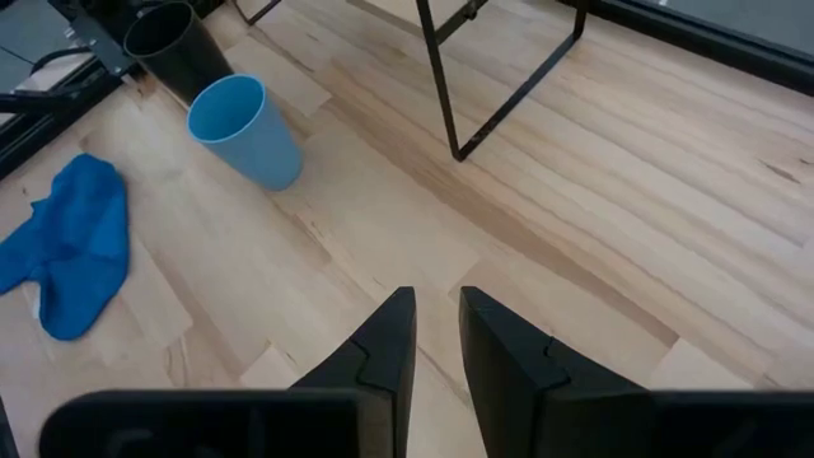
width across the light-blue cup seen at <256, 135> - 7.0 centimeters
